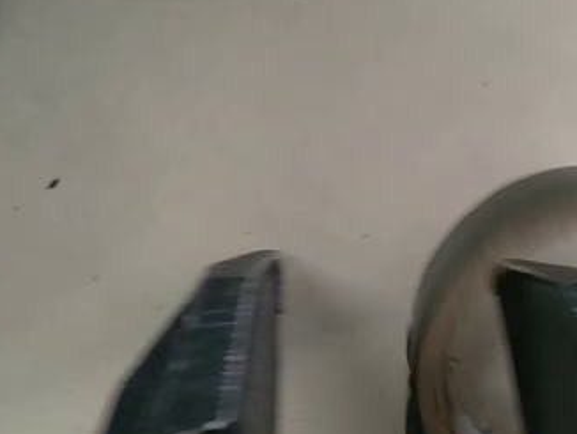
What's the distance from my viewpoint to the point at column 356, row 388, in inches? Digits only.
4
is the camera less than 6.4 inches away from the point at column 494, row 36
Yep
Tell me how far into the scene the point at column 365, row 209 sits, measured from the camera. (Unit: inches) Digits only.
4
